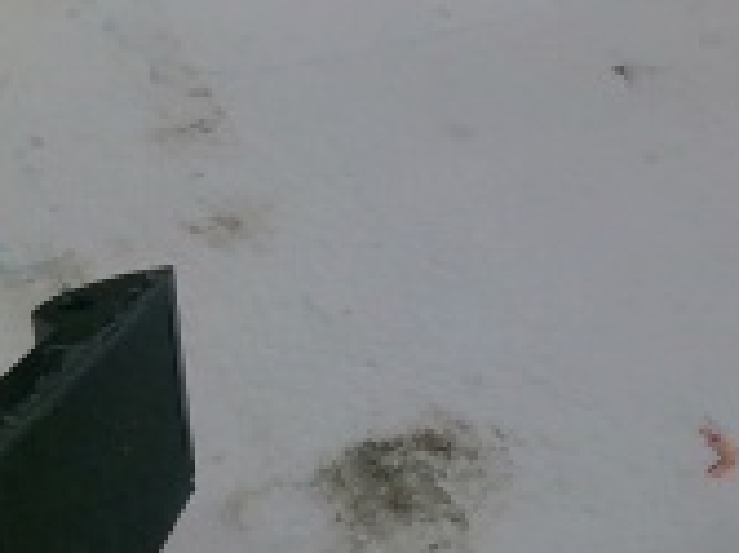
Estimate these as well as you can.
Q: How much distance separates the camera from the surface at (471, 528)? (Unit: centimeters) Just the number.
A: 14.6
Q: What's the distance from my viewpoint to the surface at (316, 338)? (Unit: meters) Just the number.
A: 0.178
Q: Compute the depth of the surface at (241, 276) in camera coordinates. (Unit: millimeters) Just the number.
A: 192
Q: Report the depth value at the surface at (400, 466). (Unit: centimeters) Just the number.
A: 15.5
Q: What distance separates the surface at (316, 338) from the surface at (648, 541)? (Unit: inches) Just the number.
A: 2.7
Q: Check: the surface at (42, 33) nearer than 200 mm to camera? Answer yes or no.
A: No.
